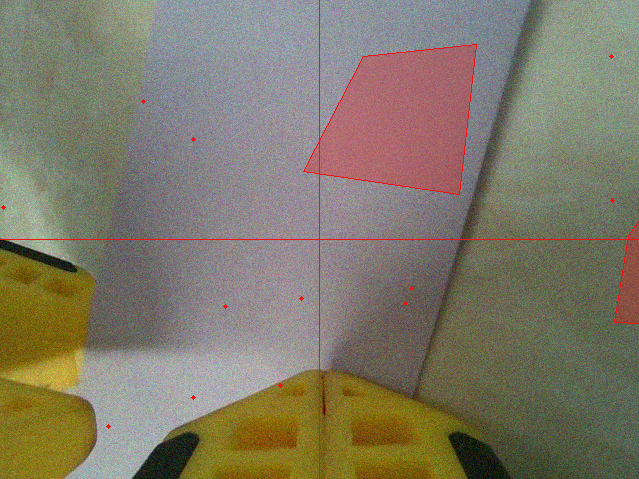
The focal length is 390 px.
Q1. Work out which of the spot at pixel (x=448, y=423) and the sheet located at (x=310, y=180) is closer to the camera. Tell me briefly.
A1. The spot at pixel (x=448, y=423), I think.

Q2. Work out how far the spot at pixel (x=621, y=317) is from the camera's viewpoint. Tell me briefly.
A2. Roughly 5.8 cm from the viewpoint.

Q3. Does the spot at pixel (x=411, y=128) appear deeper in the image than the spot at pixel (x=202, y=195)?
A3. No.

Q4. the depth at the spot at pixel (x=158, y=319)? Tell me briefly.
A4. I'd estimate 12.7 cm.

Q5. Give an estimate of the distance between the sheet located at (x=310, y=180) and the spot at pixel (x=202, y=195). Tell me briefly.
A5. About 4.0 cm, straight-line.

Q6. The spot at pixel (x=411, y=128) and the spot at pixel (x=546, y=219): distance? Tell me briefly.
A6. They're about 2.8 cm apart.

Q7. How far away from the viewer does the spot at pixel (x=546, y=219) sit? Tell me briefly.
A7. Close to 6.2 cm.

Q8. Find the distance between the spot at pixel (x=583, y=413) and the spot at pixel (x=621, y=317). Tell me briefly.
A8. The distance is about 1.7 cm.

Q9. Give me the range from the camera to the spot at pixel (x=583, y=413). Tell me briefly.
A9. Maybe 6.3 cm.

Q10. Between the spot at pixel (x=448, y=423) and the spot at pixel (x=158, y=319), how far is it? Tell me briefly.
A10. The distance is about 9.6 cm.

